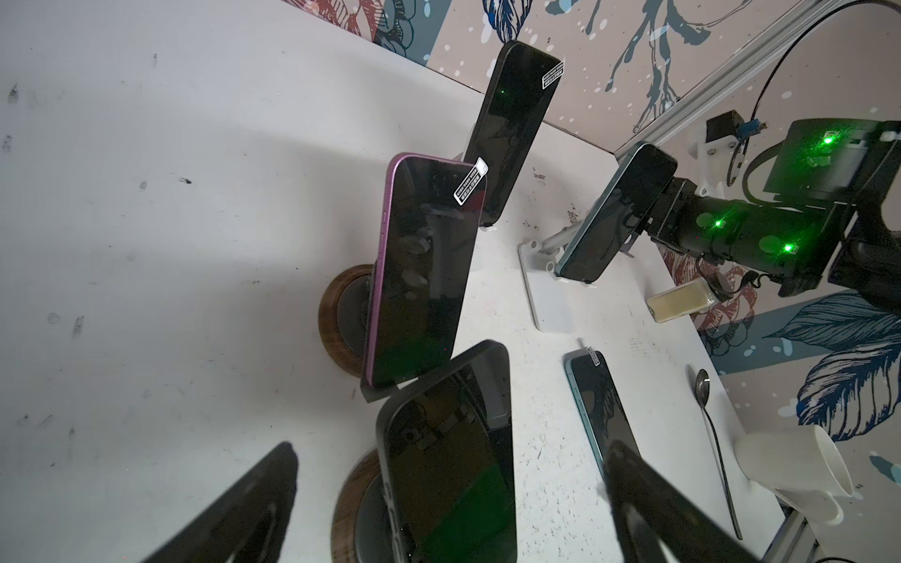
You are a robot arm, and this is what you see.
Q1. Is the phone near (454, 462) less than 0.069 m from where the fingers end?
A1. Yes.

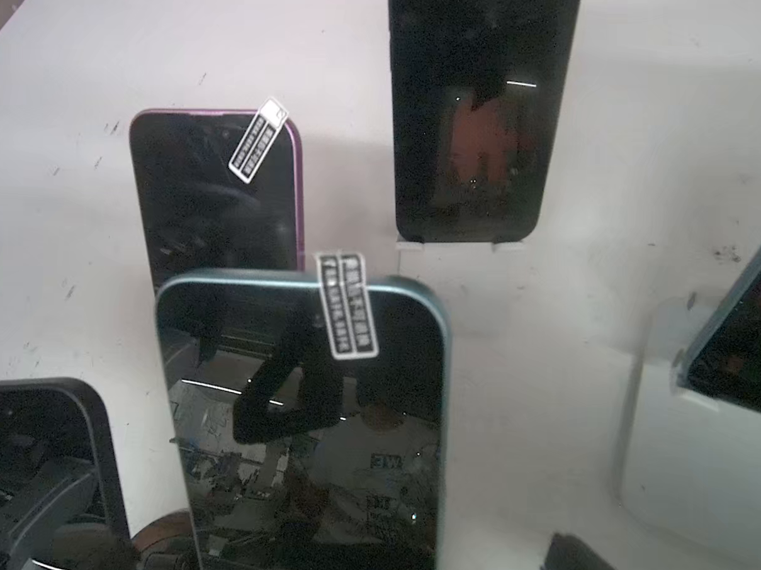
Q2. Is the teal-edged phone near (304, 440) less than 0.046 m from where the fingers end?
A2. Yes.

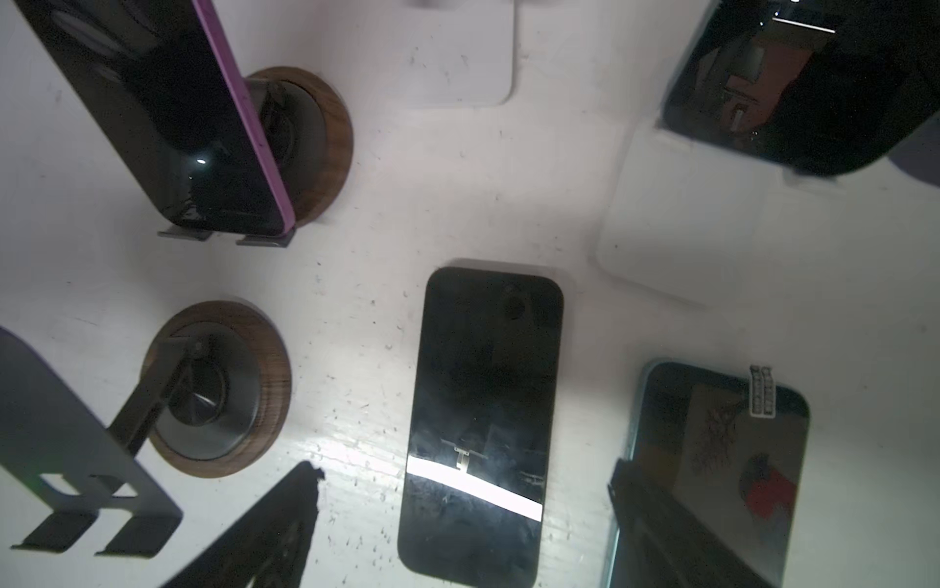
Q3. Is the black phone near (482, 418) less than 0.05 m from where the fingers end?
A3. No.

